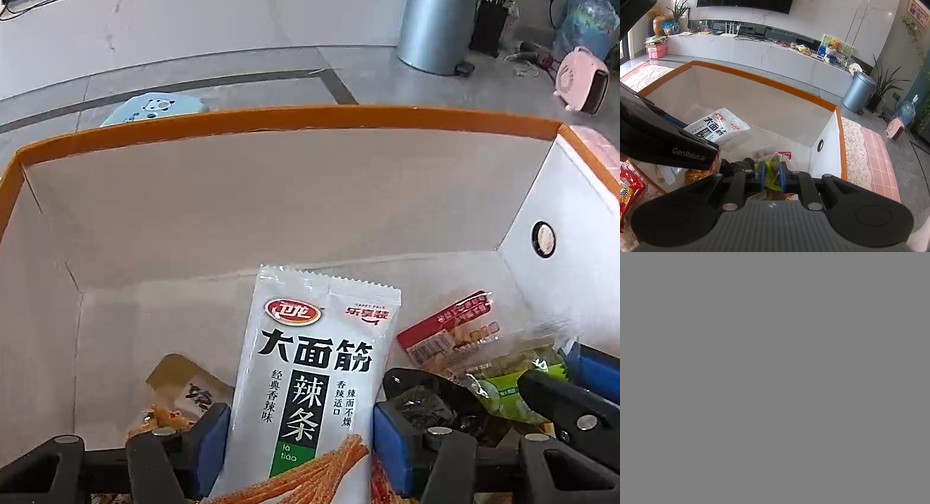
Distance of the white packet located at (313, 386) from the lens (meters)?
0.140

Would the box located at (281, 118) be more than 0.28 m from the camera in this shot?
No.

Is it the case that pixel (217, 417) lies farther from the camera than pixel (555, 80)?
No.

Distance of pixel (428, 11) from the lens (meters)?
1.279

